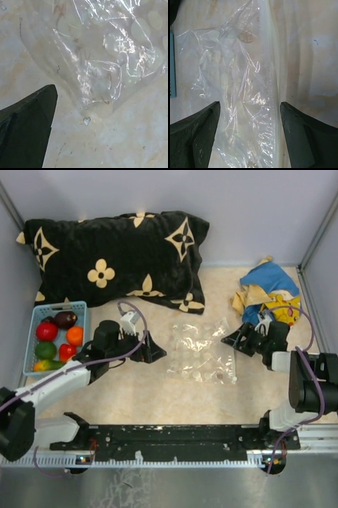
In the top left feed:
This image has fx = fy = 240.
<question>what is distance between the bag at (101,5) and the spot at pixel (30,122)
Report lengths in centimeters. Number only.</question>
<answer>20.8</answer>
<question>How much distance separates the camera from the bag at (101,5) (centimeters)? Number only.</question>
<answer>28.6</answer>
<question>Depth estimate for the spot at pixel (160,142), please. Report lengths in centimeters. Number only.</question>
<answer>31.8</answer>
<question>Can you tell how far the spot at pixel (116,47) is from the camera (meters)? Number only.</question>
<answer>0.294</answer>
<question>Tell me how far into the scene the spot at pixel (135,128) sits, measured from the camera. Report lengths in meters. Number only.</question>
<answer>0.301</answer>
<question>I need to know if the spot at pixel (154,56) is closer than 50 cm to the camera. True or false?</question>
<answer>true</answer>
